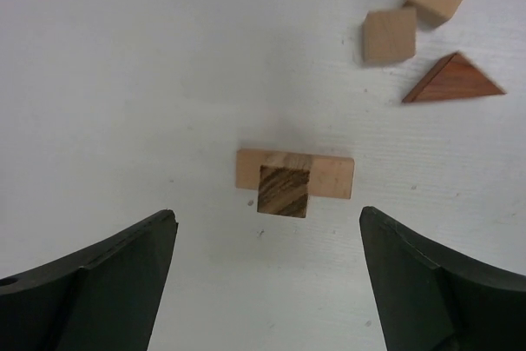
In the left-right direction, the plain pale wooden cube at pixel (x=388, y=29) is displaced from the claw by seven centimetres to the right.
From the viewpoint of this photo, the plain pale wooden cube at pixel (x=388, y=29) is twenty-two centimetres away.
